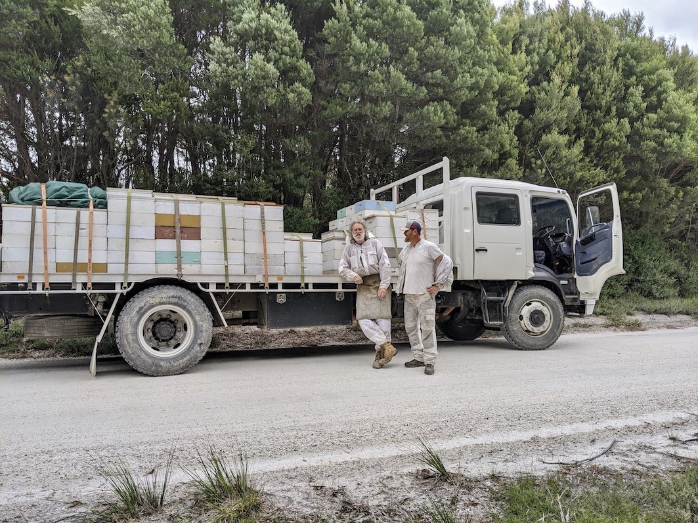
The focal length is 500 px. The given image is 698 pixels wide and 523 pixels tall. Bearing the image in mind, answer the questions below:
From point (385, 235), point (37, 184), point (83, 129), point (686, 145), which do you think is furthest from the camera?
point (686, 145)

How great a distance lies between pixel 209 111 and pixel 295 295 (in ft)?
17.2

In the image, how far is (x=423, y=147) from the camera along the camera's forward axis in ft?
38.3

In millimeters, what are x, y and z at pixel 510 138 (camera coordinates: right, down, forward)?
(4055, -3083, 12570)

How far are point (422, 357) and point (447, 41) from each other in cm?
797

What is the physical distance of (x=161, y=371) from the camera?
611 cm

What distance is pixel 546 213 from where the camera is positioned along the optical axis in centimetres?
923

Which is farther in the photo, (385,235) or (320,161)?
(320,161)

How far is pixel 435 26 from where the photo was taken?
441 inches

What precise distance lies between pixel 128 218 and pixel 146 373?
6.19ft

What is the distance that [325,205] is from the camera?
11.6 meters

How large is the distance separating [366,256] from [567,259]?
448 cm

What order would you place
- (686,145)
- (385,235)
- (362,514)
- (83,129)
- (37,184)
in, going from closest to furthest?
(362,514), (37,184), (385,235), (83,129), (686,145)

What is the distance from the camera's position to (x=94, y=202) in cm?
605

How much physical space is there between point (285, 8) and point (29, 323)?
8.01 metres

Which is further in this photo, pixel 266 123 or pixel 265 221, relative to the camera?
pixel 266 123

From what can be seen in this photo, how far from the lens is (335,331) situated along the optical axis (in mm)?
10312

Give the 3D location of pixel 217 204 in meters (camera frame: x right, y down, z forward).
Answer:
(-1.71, -0.74, 6.51)

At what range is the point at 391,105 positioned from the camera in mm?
10664

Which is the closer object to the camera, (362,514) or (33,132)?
(362,514)

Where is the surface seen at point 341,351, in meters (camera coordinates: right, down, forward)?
(-0.12, 1.51, 8.43)

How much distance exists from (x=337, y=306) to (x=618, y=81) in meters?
12.4

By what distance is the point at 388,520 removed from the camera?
7.96 ft
